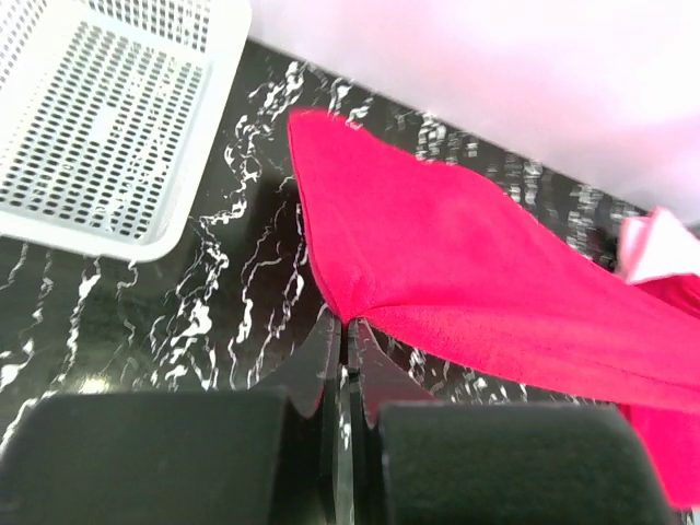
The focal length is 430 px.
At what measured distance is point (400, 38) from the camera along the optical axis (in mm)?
574

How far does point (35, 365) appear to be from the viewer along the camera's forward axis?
1.419ft

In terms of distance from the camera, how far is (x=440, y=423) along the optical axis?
0.04m

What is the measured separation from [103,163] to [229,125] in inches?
6.41

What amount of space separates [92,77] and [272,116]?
0.22 metres

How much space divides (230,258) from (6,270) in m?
0.23

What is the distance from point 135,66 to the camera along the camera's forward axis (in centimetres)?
53.9

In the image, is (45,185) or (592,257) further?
(592,257)

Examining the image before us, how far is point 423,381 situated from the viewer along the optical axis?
3.36 inches

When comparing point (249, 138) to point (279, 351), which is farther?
point (249, 138)

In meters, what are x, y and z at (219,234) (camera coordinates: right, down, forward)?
(-0.166, -0.040, 0.534)

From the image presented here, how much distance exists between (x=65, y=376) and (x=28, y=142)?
10.39 inches

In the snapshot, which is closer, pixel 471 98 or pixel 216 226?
pixel 216 226

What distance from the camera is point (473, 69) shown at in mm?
603

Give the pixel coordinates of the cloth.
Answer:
[459,284]

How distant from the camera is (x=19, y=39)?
18.78 inches

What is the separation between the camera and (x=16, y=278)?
1.456 feet

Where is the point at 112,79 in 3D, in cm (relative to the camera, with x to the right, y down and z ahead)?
(-29.8, -23.3, 52.5)
